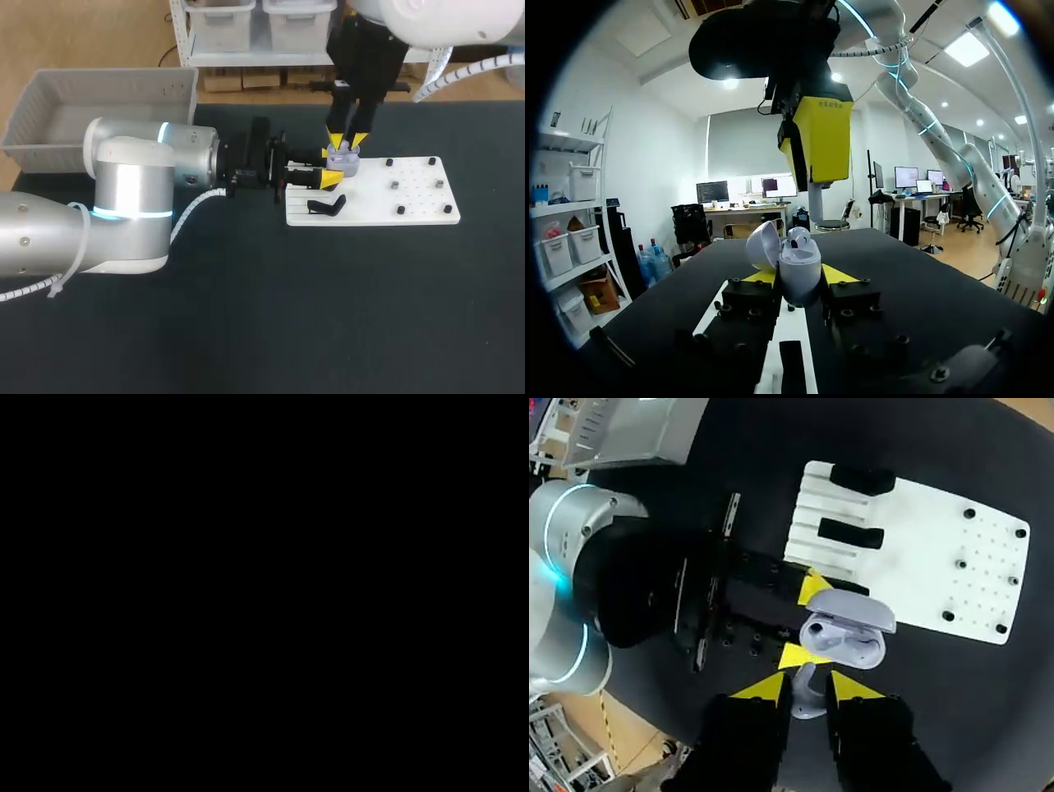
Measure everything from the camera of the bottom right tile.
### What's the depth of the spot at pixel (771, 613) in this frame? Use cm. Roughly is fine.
Maybe 31cm.

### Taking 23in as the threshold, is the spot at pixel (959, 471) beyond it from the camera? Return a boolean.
false

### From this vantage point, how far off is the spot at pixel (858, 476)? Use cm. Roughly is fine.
It's about 23cm away.

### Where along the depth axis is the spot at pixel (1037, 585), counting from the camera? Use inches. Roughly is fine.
Estimated at 9in.

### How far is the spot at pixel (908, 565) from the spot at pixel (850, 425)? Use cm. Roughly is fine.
19cm or so.

